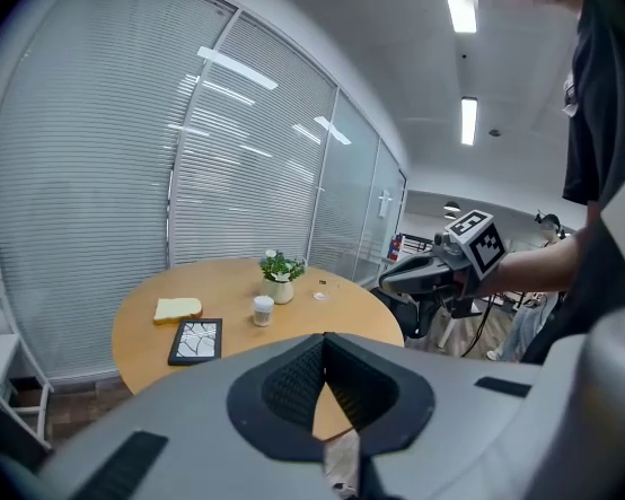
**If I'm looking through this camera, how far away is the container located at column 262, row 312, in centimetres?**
44.3 cm

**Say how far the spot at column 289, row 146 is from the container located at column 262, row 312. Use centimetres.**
119.7 cm

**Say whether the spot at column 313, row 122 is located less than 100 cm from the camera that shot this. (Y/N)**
N

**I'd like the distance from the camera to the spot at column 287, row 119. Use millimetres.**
1071 mm

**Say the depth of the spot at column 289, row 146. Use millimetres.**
1160 mm

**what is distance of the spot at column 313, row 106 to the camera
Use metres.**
1.187 m

